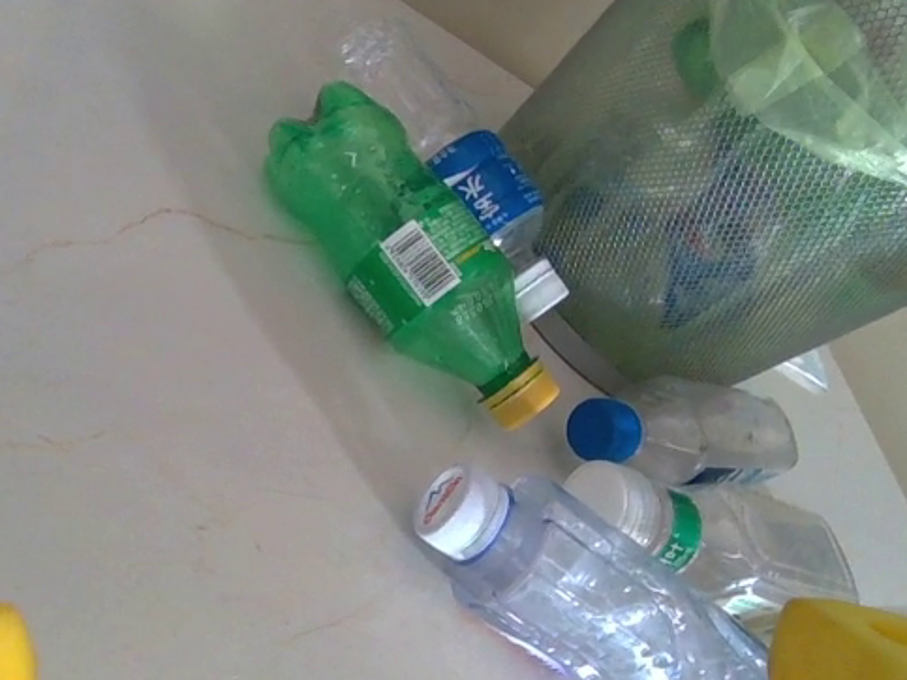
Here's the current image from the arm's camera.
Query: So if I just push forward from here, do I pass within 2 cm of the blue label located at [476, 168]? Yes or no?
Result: no
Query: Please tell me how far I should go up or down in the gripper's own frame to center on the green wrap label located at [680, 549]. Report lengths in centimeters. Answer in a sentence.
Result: The up/down offset of the green wrap label located at [680, 549] from the tool axis, in gripper coordinates, is 13.2 cm down.
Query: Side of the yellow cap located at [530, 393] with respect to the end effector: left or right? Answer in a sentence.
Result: To bring the tool in line with the yellow cap located at [530, 393], nudge it right.
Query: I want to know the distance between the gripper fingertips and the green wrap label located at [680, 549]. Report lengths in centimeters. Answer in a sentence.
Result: The gap from the gripper tips to the green wrap label located at [680, 549] is around 25.1 cm.
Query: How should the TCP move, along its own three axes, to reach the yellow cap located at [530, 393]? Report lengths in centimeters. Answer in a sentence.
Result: The TCP reaches the yellow cap located at [530, 393] after a tool-frame translation of 5.5 cm right, 6.9 cm down and 19.8 cm forward.
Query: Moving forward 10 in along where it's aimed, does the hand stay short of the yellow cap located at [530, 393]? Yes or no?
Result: no
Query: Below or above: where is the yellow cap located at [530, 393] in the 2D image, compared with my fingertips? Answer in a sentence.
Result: In the 2D image, the yellow cap located at [530, 393] is above the fingertips.
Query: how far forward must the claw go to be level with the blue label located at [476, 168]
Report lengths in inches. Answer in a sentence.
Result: Counting only the direction the gripper points, the blue label located at [476, 168] is ahead of the jaw tips by 10.8 in.
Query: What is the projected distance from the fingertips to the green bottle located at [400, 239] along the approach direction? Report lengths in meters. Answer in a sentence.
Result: The approach depth from the fingertips to the green bottle located at [400, 239] is about 0.211 m.
